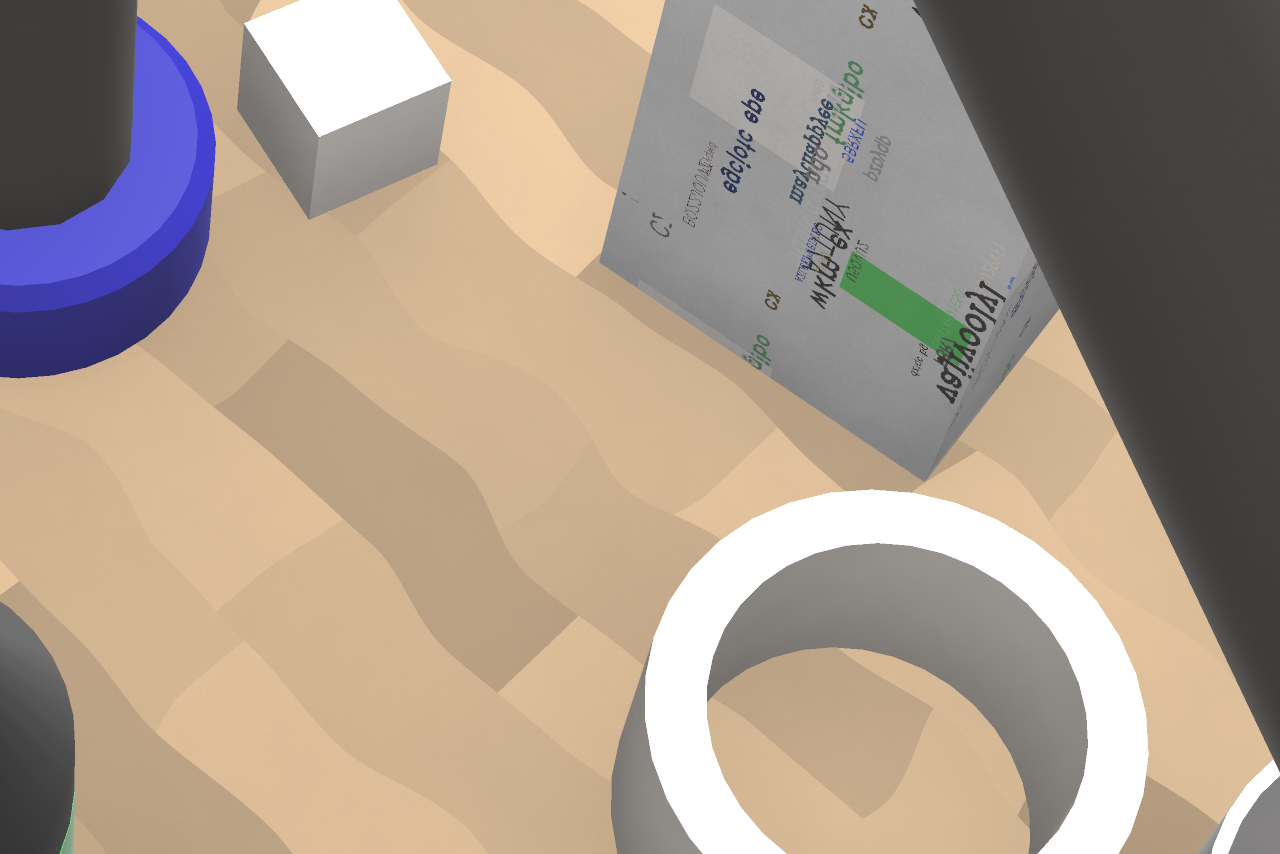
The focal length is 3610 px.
By my estimate, the cube at (x=341, y=98) is 77.5 cm from the camera.
By my estimate, the point at (x=1207, y=560) is 28.9 cm from the camera.
The vector from the cube at (x=341, y=98) to the point at (x=1207, y=560) has a length of 50.5 cm.
In camera coordinates, the point at (x=843, y=54) has a depth of 69.5 cm.
From where the picture was taken, the point at (x=1192, y=610) is about 78.1 cm away.
The direct distance between the point at (x=745, y=272) and the point at (x=1192, y=610) works out to 12.2 cm.
